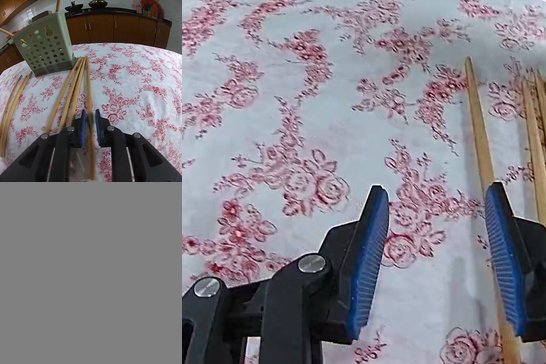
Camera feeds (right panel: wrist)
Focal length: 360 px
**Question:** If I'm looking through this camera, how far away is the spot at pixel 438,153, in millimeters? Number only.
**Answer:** 201

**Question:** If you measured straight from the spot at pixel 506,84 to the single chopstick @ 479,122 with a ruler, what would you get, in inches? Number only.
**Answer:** 2.0

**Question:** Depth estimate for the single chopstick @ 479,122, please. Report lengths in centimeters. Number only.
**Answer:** 21.2

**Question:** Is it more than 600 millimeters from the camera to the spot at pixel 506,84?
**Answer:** No

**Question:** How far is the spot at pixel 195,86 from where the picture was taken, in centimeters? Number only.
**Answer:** 21.0

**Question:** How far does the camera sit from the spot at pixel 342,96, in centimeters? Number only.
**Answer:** 21.7

